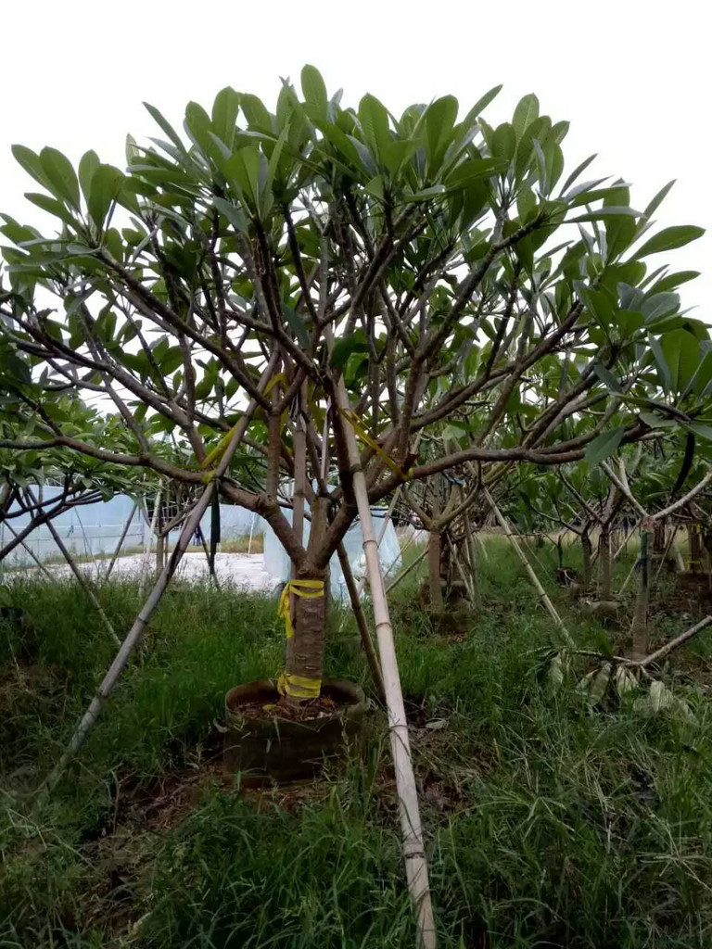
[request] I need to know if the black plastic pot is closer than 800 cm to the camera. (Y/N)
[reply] Y
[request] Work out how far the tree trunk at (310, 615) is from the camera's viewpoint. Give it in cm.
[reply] 380 cm
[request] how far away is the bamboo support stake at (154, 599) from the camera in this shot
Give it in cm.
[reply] 368 cm
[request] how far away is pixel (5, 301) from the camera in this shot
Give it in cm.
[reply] 365 cm
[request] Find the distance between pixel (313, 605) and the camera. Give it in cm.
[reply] 382 cm
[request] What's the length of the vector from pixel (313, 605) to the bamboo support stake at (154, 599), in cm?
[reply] 70 cm
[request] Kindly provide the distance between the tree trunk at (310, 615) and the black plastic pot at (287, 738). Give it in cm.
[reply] 55 cm
